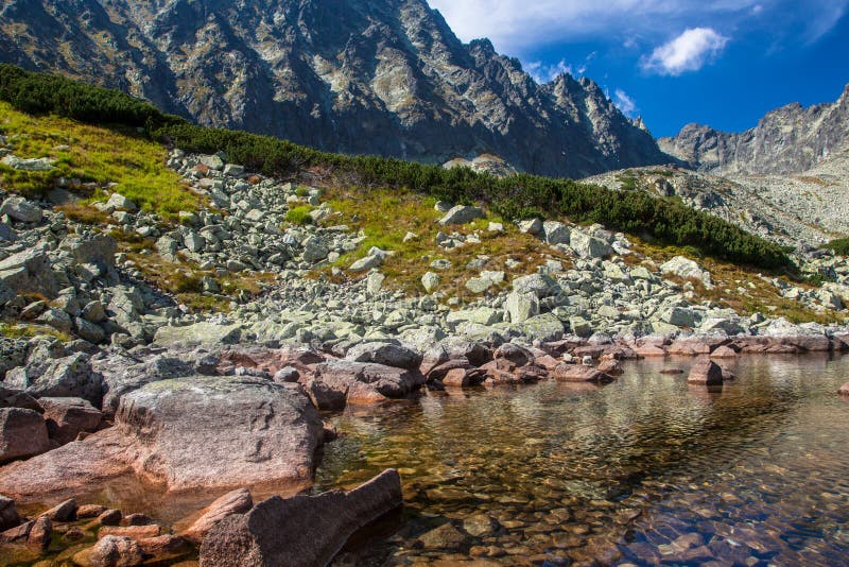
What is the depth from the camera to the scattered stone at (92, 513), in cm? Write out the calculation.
Edges: (75, 512), (105, 510)
Physical span across the view ≈ 36.6 cm
Span in pixels = √((105 - 75)² + (512 - 510)²) = 30 px
Focal length ≈ 470 px
Distance = focal length × physical span / span in pixels = 470 × 36.6 / 30 = 573.4 cm
